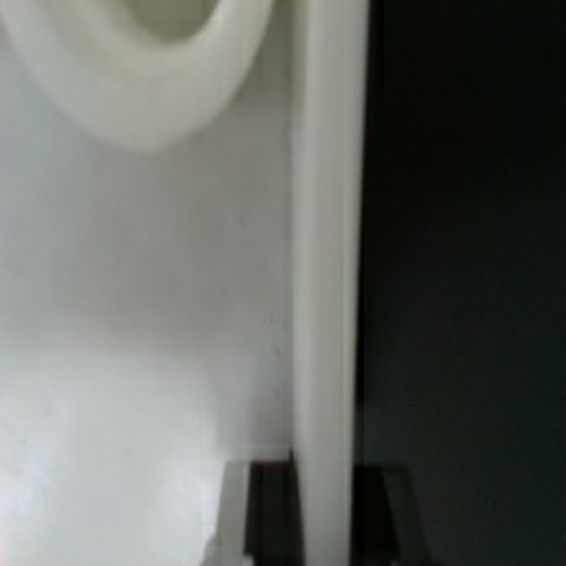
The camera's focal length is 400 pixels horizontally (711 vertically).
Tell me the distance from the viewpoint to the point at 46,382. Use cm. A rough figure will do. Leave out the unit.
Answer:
11
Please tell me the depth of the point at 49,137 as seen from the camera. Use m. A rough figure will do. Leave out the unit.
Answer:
0.09
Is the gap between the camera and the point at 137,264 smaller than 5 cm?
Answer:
No
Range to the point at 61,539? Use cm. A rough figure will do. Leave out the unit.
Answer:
11
